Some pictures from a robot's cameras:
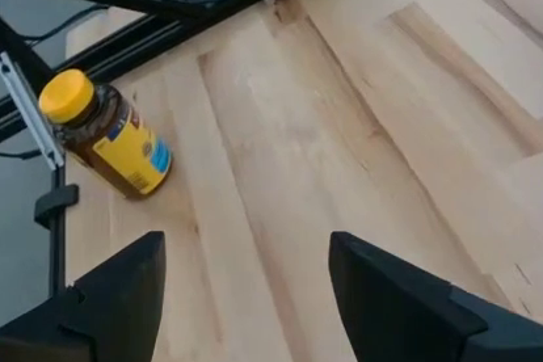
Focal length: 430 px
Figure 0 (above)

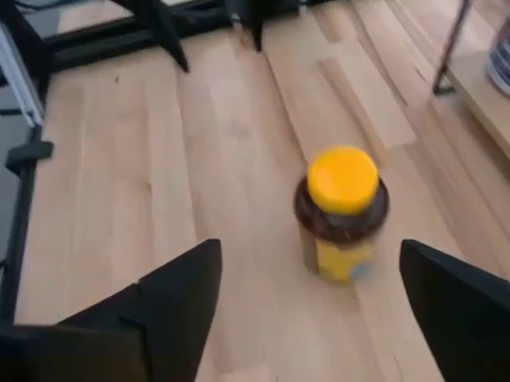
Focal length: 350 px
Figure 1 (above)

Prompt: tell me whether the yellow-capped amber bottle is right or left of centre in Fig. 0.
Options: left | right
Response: left

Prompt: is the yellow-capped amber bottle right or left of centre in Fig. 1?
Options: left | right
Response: right

